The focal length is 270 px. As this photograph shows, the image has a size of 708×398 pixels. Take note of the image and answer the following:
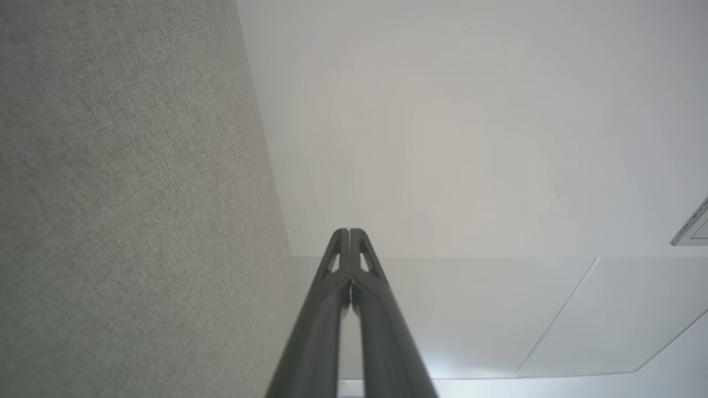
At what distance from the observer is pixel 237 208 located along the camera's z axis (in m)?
0.276

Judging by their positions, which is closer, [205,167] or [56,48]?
[56,48]

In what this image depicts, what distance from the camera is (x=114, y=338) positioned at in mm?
139

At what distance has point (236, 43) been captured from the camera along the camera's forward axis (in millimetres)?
302

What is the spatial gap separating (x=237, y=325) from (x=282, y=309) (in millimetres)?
169

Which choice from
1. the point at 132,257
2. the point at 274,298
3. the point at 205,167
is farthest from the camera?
the point at 274,298

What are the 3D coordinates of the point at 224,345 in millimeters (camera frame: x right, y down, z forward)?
(-122, 148, 249)

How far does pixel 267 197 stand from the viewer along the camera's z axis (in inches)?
14.84

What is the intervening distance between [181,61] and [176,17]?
31 millimetres

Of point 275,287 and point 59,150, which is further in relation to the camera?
point 275,287

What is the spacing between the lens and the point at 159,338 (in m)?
0.171

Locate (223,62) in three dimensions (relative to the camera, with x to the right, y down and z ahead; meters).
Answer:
(-0.126, -0.122, 0.259)

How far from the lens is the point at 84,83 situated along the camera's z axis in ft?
0.406

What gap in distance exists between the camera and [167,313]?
6.96 inches

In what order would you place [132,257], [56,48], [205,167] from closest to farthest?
[56,48], [132,257], [205,167]

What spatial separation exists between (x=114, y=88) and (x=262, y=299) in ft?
0.936

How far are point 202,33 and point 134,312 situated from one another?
0.216 meters

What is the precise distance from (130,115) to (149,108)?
0.053 ft

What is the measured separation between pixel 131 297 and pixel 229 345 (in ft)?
0.460

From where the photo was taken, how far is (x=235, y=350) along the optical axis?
27.1 cm

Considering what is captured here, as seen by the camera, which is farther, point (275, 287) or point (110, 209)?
point (275, 287)

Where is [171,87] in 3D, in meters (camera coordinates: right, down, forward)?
(-0.126, -0.070, 0.184)

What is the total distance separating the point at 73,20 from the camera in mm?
118
